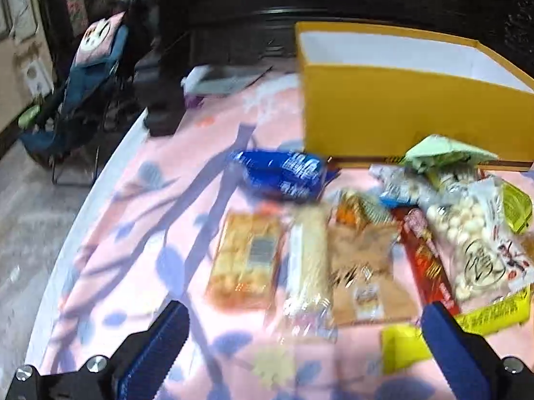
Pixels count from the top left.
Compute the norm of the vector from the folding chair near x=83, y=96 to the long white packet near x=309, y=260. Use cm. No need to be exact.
About 176 cm.
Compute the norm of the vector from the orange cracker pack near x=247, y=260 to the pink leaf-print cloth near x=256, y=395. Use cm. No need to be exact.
About 10 cm.
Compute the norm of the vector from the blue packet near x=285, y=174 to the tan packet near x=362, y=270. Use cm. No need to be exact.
About 10 cm.
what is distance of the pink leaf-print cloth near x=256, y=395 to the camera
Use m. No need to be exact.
It's 0.17 m away.
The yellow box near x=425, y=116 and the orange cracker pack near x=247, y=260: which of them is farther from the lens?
That would be the yellow box.
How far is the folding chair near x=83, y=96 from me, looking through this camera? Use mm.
1222 mm.
